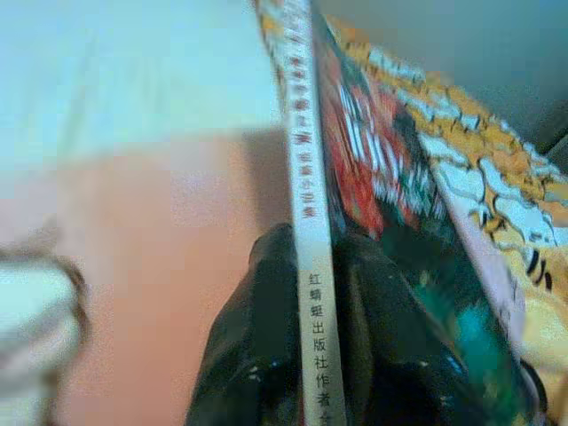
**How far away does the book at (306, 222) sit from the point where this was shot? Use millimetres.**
Around 87 millimetres.

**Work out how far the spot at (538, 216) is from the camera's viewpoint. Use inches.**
Around 23.5 inches.

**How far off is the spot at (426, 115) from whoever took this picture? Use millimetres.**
Around 800 millimetres.

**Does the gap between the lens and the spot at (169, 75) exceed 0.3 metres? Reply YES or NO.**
YES.

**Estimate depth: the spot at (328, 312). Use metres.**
Around 0.076 metres.

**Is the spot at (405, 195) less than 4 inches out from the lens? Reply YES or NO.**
NO.

